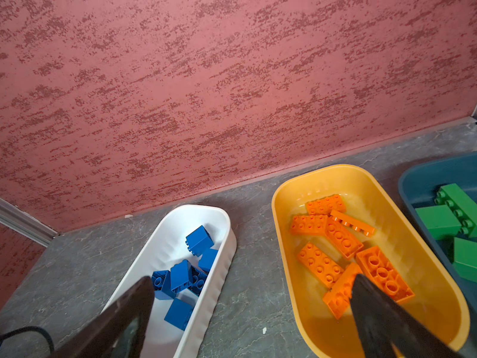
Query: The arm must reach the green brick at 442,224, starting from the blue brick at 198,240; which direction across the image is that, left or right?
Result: right
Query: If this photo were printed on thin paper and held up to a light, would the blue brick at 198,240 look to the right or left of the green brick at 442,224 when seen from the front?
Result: left
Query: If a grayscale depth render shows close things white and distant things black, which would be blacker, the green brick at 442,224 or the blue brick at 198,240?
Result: the blue brick
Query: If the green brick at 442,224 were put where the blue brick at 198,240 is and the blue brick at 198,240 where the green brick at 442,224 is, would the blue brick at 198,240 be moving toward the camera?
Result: yes
